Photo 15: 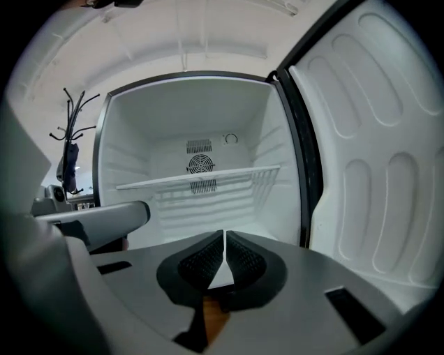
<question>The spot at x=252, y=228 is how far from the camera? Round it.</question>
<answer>35 centimeters</answer>
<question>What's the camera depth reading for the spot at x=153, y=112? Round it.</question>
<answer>24 centimeters</answer>
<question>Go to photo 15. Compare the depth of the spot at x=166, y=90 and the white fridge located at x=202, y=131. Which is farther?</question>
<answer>the white fridge located at x=202, y=131</answer>
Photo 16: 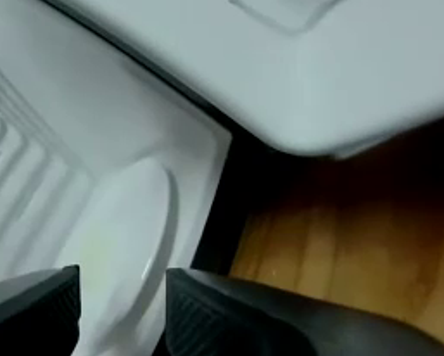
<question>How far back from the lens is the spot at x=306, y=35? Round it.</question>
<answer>9 centimeters</answer>
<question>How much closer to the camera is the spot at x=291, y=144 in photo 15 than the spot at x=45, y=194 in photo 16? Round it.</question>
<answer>6 centimeters</answer>
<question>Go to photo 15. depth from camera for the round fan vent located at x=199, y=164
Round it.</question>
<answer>37 centimeters</answer>
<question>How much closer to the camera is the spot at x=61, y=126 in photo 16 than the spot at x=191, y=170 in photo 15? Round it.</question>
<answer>17 centimeters</answer>
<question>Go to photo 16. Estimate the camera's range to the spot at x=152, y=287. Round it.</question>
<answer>13 centimeters</answer>
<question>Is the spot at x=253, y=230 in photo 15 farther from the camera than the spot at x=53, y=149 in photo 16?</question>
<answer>yes</answer>
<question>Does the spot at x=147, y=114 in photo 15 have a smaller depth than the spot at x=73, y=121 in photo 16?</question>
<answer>no</answer>
